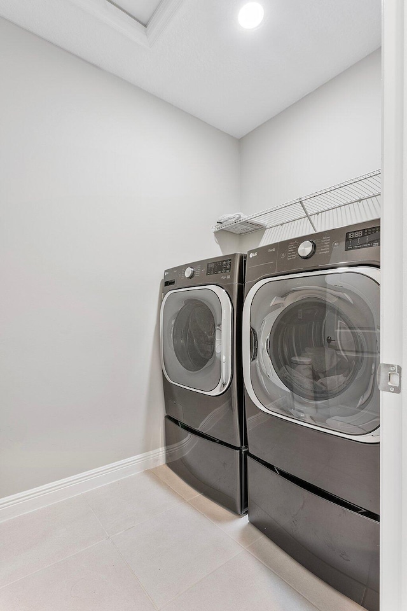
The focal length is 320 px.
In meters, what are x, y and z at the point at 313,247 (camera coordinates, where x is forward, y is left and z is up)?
(1.21, -0.42, 0.22)

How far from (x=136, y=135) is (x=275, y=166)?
1019 millimetres

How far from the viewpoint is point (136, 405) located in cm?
202

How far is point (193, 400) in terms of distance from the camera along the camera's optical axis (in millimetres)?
1808

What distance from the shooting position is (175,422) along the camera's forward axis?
78.7 inches

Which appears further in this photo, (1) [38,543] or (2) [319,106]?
(2) [319,106]

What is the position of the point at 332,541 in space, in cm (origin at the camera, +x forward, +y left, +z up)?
(116, -47, -86)

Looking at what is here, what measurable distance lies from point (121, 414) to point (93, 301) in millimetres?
709

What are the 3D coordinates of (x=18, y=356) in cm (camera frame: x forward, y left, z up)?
(162, 94, -26)

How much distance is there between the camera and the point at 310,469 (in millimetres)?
1223

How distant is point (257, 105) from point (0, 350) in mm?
2277

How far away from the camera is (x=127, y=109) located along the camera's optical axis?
2.04m

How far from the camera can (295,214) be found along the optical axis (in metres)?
2.29

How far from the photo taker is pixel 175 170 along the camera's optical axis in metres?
2.26

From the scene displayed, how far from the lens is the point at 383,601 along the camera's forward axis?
0.69 m

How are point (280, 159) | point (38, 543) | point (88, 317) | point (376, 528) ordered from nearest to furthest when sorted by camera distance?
point (376, 528) < point (38, 543) < point (88, 317) < point (280, 159)

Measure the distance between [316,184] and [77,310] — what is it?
1.71 m

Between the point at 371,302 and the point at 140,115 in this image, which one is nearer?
the point at 371,302

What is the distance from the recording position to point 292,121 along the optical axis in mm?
2264

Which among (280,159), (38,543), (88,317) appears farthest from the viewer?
(280,159)

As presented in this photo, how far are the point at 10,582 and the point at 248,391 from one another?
1.17 m

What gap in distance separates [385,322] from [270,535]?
1.20 meters
